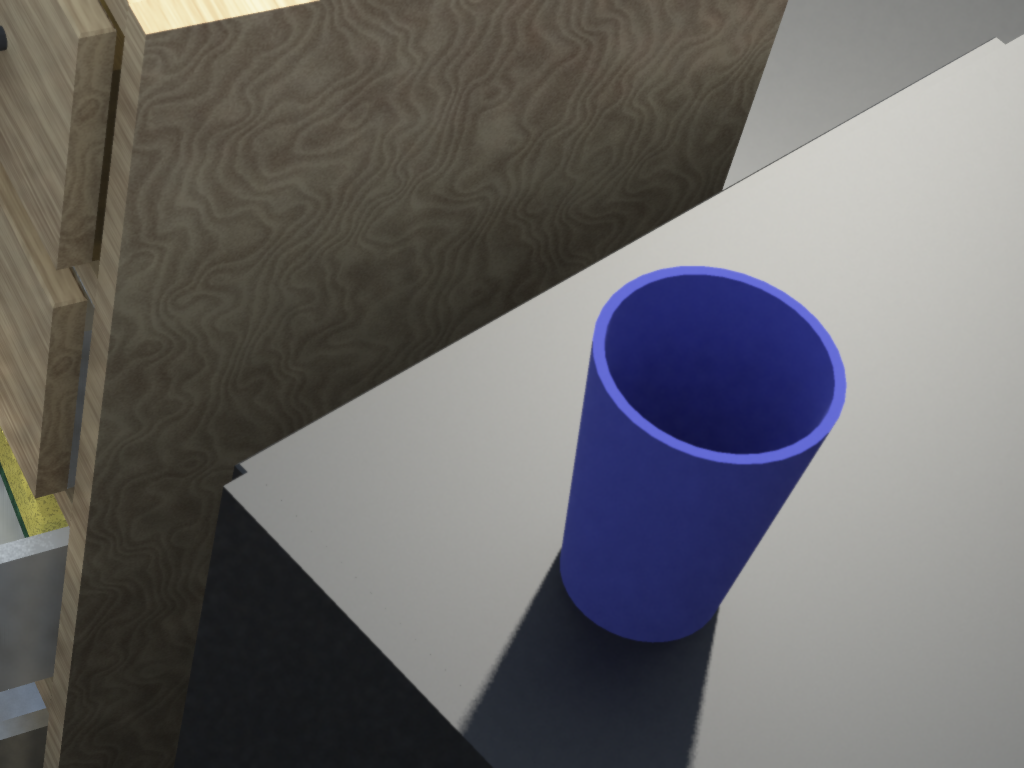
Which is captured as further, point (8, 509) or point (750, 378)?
point (8, 509)

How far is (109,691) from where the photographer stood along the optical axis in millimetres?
1061

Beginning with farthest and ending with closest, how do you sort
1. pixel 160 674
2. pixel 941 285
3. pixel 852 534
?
pixel 160 674
pixel 941 285
pixel 852 534

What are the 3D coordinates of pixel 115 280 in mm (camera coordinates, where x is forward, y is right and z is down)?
(877, -125, -33)

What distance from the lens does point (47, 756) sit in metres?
1.098

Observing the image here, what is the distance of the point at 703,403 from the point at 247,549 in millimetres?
132

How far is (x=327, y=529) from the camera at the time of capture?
2.491 feet

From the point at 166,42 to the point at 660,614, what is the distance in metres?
0.222

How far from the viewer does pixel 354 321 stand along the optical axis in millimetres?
953

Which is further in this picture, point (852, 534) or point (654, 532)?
point (852, 534)

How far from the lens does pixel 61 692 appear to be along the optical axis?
1.056 meters

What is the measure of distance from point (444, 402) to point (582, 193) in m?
0.181

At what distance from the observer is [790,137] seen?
1558 mm

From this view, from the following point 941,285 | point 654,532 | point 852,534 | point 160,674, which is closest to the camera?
point 654,532

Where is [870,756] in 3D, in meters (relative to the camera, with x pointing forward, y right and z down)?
(0.744, 0.096, 0.100)

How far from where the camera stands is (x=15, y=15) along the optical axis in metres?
0.865

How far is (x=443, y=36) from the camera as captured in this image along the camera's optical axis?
0.860m

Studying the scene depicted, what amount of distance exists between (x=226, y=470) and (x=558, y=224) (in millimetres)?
147

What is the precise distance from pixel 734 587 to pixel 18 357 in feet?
0.990

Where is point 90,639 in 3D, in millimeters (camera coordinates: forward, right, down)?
(1027, -156, 95)

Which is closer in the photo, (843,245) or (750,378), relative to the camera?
(750,378)

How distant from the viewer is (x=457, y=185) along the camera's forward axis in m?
0.921

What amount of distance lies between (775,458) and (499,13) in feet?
0.767
